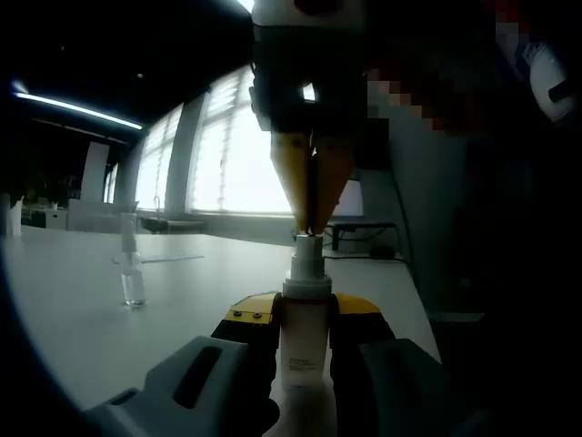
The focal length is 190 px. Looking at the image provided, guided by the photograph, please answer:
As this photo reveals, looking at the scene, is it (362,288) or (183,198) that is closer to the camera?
(362,288)

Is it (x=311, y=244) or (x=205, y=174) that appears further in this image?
(x=205, y=174)

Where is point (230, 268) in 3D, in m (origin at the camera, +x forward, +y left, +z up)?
(0.464, 0.160, -0.151)

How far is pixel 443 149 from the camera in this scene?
74.5 cm

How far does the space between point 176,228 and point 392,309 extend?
2013 millimetres

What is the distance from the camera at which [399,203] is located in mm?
883

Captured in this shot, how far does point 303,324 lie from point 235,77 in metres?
2.712

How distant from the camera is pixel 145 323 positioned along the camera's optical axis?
143 mm

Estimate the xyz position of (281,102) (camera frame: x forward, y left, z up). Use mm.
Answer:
(101, 7, 62)

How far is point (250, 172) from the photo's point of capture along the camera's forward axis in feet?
5.680

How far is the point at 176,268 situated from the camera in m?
0.393

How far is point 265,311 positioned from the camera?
8.2 cm

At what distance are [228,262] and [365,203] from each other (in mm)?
759

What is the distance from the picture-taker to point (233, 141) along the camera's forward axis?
1.879 meters

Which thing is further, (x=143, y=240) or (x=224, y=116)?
(x=224, y=116)

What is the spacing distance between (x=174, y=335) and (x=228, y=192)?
1.814 metres

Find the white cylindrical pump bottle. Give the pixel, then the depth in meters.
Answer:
[305, 337], 0.087 meters

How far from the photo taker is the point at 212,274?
15.44 inches

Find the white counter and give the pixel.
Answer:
(82, 337)
